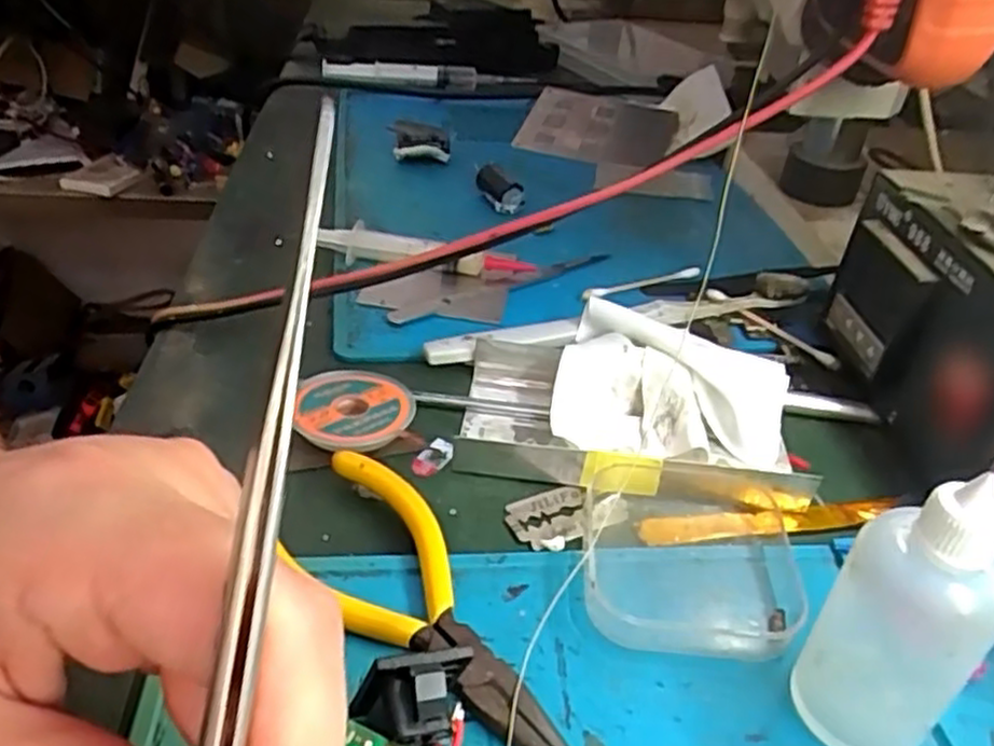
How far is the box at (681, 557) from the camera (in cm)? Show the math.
Edge pixels: (583, 596), (807, 597)
Physical size ≈ 7.0 cm
Size in the image = √((807 - 583)² + (597 - 596)²) = 224 px
Focal length ≈ 790 px
Depth = focal length · physical size / size in the image = 790 · 7.0 / 224 = 24.7 cm
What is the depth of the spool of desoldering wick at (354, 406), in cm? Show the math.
Edge pixels: (294, 409), (416, 409)
Physical size ≈ 4.5 cm
Size in the image = 416 - 294 = 122 px
Depth = focal length · physical size / size in the image = 790 · 4.5 / 122 = 29.1 cm
